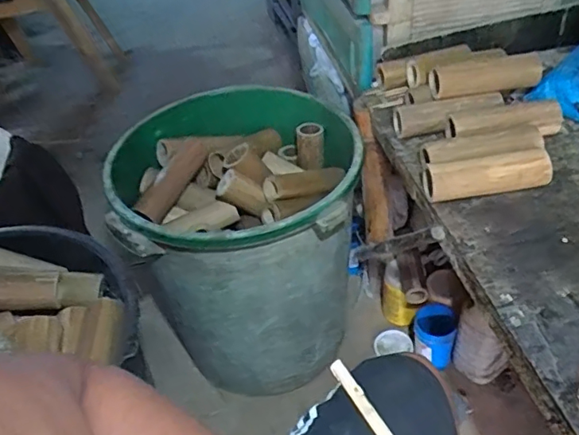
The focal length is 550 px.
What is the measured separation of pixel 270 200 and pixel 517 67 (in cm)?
48.1

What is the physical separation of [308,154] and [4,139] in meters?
0.609

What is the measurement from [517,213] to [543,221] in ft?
0.126

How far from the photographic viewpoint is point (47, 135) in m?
1.969

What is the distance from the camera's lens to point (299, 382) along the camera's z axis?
1.188 m

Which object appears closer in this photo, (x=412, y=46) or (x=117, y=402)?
(x=117, y=402)

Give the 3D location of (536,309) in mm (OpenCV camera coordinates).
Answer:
(302, 112, 651)

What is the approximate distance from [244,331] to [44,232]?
1.259 ft

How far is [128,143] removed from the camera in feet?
3.360

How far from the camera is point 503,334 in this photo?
0.652m

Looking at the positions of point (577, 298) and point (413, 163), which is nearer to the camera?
point (577, 298)

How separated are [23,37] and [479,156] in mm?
2233

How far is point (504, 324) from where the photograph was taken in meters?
0.642

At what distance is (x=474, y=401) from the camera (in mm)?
1145

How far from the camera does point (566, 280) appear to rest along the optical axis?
2.225 feet

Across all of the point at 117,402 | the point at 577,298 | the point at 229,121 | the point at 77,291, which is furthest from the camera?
the point at 229,121

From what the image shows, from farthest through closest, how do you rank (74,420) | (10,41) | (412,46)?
(10,41)
(412,46)
(74,420)

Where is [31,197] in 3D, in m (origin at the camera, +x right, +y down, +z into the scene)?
(-0.475, -0.036, 1.033)

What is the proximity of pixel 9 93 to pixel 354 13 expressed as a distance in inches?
58.04

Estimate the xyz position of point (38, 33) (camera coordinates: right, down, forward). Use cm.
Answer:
(-104.5, -76.6, 233.7)

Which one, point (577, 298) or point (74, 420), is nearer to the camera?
point (74, 420)

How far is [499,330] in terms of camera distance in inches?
26.41

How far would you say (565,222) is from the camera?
0.748 meters
